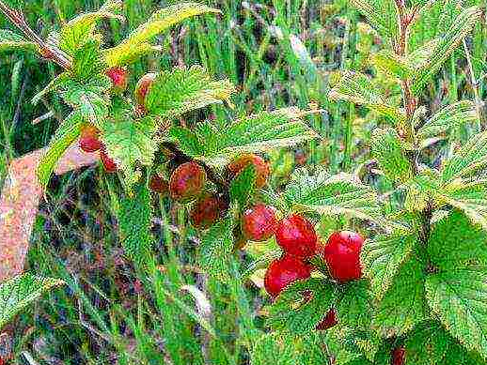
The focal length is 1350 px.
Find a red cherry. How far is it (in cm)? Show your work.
Position in the image: (344, 255)
Opposite edges: (343, 231), (344, 281)
Apparent size = √((344 − 343)² + (281 − 231)²) = 50 px
Actual size ≈ 1.4 cm
Depth = focal length × actual size ÷ apparent size = 1350 × 1.4 ÷ 50 = 37.8 cm
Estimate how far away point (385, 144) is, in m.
0.363
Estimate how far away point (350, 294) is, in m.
0.377
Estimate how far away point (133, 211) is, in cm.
37.9
